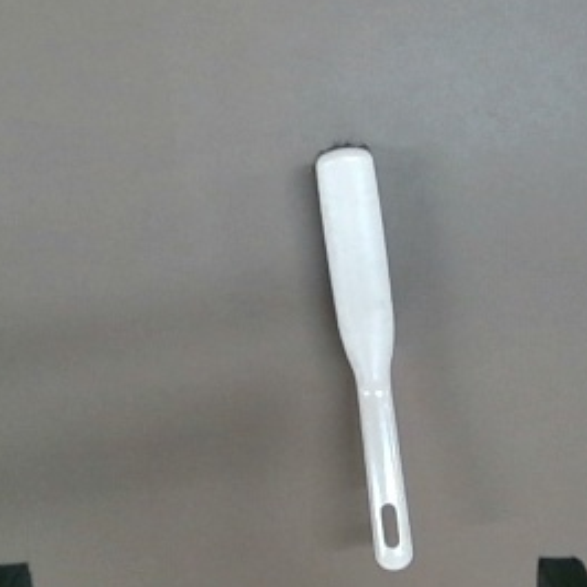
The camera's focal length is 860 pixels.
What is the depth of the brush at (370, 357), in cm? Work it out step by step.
Actual span ≈ 28.2 cm
Opposite edges: (342, 147), (399, 567)
Span in the image = √((399 − 342)² + (567 − 147)²) = 424 px
Distance = focal length × actual span ÷ span in the image = 860 × 28.2 ÷ 424 = 57.2 cm
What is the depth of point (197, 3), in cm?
59.0
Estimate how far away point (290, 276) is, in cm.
61.0
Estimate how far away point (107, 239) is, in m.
0.609
